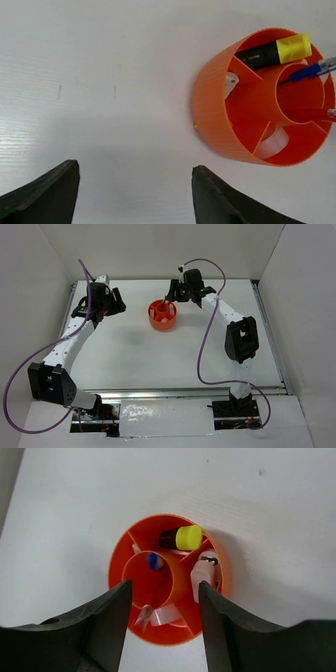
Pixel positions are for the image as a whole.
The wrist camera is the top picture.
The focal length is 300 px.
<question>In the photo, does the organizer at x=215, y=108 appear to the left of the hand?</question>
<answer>no</answer>
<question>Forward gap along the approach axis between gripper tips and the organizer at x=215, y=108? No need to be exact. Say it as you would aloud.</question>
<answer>fourteen centimetres</answer>
